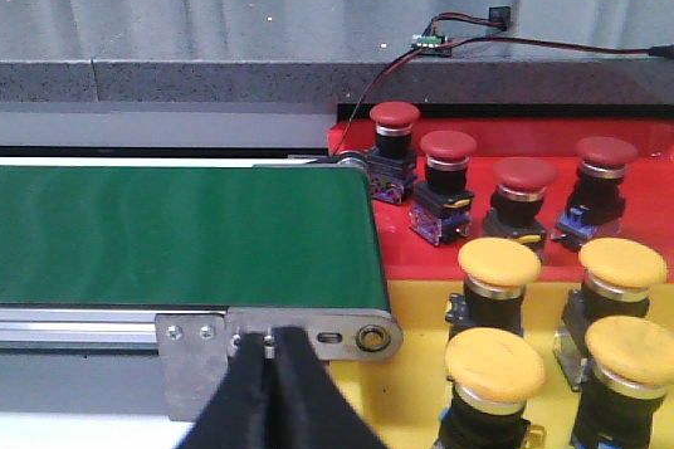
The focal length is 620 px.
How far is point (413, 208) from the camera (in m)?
0.463
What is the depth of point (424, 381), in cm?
34.1
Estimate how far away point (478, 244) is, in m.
0.319
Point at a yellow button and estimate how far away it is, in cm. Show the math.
Location: (491, 361)
Edge pixels: (447, 364), (542, 364)
Size in the image = 542 - 447 = 95 px
Physical size: about 3.7 cm
Depth = focal length * physical size / size in the image = 620 * 3.7 / 95 = 24.1 cm
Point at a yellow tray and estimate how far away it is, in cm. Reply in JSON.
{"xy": [401, 394], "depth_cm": 33.3}
